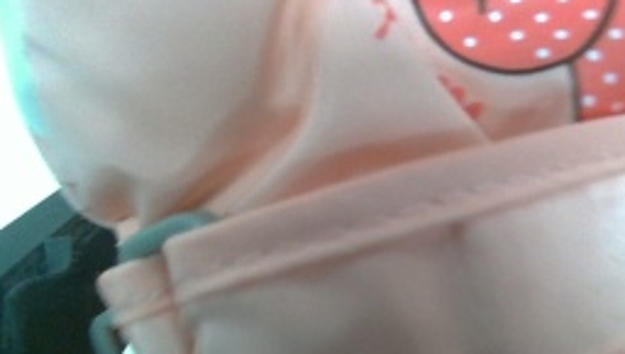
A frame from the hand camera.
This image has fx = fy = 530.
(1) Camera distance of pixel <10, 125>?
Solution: Around 14.7 centimetres
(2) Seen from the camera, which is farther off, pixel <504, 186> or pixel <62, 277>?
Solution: Pixel <62, 277>
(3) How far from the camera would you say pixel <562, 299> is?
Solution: Around 4.6 centimetres
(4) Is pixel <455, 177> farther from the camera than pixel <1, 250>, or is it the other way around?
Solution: Pixel <1, 250>
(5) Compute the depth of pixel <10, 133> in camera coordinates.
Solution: Around 14.7 centimetres
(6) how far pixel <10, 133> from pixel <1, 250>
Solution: Around 8.9 centimetres
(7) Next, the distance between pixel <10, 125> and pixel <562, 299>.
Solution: Around 14.5 centimetres
